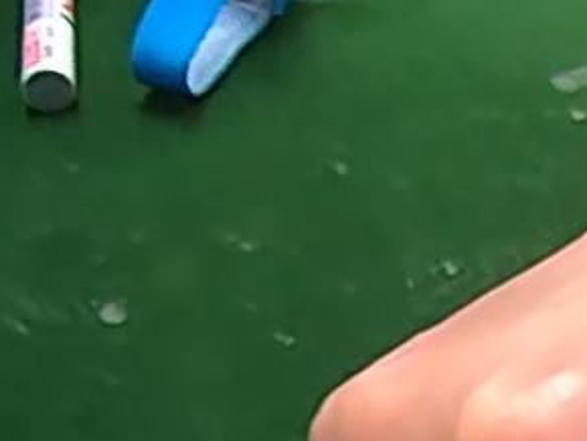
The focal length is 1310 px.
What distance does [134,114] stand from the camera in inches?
15.19

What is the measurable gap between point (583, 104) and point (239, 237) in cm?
10.7

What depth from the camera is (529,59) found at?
387 mm

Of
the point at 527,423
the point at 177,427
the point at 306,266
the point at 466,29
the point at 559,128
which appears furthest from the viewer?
the point at 466,29

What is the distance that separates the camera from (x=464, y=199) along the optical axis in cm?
34.4

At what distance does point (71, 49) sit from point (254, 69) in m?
0.053

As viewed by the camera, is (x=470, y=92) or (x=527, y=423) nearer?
(x=527, y=423)

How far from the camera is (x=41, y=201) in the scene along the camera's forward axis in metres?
0.350

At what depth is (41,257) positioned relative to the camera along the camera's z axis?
13.19 inches

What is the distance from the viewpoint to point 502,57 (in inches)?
15.37

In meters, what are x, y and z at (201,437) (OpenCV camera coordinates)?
(-0.020, 0.047, 0.282)

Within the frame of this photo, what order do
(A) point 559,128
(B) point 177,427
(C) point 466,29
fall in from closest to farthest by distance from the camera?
(B) point 177,427 < (A) point 559,128 < (C) point 466,29

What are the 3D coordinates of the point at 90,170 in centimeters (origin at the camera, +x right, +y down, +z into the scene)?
(-5.5, -1.3, 36.2)

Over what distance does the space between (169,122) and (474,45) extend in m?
0.095

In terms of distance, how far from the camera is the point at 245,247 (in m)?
0.331

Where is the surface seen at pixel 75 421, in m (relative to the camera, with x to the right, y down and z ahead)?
(-0.048, 0.044, 0.290)

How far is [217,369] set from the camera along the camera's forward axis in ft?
0.984

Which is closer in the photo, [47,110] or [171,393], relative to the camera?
[171,393]

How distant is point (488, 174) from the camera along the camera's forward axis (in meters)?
0.349

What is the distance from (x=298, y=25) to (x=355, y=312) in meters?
0.126

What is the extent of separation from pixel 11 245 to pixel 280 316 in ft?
0.246

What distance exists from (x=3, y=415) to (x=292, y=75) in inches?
5.68

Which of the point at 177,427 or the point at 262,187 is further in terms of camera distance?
the point at 262,187
